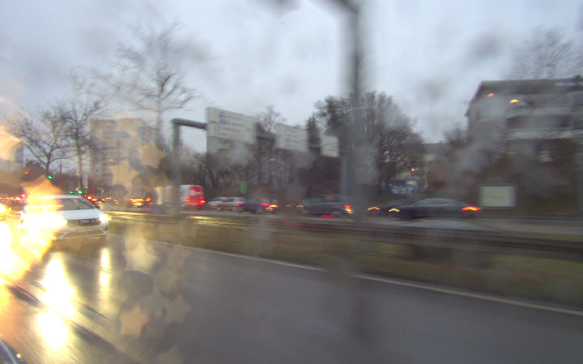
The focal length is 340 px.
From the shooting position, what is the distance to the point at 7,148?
31037mm

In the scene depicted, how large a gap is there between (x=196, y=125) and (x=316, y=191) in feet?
81.5

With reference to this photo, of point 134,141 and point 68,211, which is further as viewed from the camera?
point 134,141

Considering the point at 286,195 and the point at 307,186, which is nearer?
the point at 307,186

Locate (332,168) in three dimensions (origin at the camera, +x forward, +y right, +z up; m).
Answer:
(48.09, 5.66, 1.83)

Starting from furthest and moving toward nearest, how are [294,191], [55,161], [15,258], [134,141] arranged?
[294,191], [55,161], [134,141], [15,258]

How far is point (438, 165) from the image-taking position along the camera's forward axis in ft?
139

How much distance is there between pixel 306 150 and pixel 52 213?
21955 millimetres

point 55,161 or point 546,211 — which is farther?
point 55,161

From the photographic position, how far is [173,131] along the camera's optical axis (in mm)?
21234

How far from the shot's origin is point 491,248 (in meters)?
5.75

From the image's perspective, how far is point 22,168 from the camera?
118ft

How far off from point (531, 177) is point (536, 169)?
1.48 metres

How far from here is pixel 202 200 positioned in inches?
1406

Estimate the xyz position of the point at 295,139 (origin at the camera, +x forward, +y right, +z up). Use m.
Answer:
(29.62, 0.33, 3.54)

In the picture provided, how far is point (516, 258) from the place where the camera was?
7737 millimetres

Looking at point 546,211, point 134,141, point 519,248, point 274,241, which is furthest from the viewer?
point 546,211

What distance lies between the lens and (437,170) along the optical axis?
39691 mm

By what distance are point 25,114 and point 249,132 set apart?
26.9m

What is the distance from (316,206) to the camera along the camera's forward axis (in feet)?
79.5

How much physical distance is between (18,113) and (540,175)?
1964 inches

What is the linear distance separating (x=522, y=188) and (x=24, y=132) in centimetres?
4574

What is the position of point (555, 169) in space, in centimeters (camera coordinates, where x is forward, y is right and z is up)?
(3623, 2736, 124)
